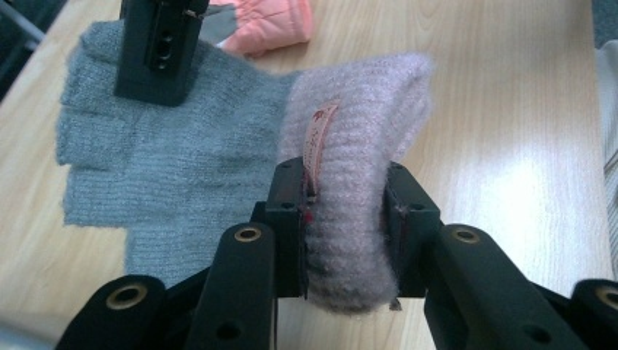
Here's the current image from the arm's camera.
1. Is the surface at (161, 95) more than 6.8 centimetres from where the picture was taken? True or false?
true
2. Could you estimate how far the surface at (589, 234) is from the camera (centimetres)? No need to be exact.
Its depth is about 20 centimetres.
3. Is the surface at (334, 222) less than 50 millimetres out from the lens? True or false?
false
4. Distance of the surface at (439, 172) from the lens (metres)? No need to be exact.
Close to 0.23 metres.
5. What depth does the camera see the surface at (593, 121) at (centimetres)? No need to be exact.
The surface at (593, 121) sits about 22 centimetres away.
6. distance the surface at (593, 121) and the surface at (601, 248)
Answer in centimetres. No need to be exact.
It comes to 9 centimetres.
